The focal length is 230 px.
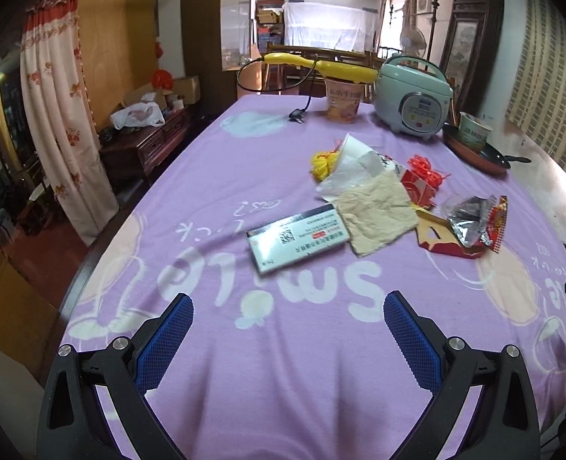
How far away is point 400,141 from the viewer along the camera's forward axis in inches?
18.86

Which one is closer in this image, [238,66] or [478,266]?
[478,266]

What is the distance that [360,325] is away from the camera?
191 millimetres

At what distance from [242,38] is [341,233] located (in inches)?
119.58

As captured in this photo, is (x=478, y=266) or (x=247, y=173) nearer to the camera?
(x=478, y=266)

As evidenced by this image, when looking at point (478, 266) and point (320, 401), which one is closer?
point (320, 401)

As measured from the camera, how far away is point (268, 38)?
12.384 ft

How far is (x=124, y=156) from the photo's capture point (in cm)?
129.0

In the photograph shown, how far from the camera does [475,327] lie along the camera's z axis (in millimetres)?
173

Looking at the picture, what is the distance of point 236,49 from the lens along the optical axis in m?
1.98

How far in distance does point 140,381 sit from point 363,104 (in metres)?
0.85

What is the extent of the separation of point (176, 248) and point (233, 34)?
271.0cm

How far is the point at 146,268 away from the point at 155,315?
0.06 m

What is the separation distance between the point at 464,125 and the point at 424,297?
51.9 cm

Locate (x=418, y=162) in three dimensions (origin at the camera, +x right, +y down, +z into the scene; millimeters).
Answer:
(236, -117, 340)

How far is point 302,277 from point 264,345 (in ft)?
0.26

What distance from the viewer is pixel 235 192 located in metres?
0.32

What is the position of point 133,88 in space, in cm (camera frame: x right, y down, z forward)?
(-134.4, -125.5, 145.9)

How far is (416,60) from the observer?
400 millimetres

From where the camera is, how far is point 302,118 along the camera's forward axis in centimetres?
53.7

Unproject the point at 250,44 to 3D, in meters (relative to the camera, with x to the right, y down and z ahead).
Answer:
(-0.464, -2.559, 2.416)

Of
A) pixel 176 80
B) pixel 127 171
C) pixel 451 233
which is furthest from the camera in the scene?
pixel 176 80

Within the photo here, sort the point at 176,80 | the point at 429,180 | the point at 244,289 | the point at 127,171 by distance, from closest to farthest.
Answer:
the point at 244,289
the point at 429,180
the point at 127,171
the point at 176,80
